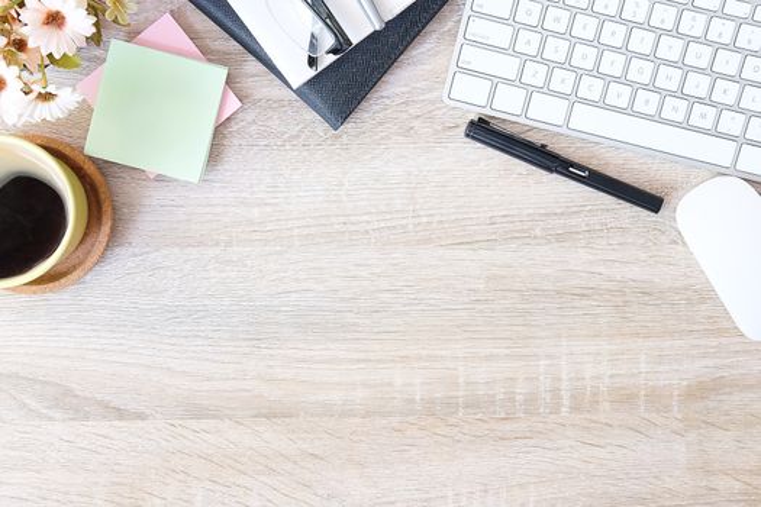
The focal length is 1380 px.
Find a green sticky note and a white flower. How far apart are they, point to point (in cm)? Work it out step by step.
Green sticky note: pixel (155, 112), depth ≈ 89.2 cm
White flower: pixel (50, 103), depth ≈ 83.7 cm
Gap across the image ≈ 5.5 cm
Depth gap = 89.2 - 83.7 = 5.5 cm
Distance = √(gap across the image² + depth gap²) = √(5.5² + 5.5²) = 7.8 cm
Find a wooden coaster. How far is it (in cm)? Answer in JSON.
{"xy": [93, 220], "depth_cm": 89.1}
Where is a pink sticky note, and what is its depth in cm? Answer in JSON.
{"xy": [165, 44], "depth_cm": 89.5}
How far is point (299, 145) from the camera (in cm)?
90.2
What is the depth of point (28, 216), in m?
0.884
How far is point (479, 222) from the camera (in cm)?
90.7
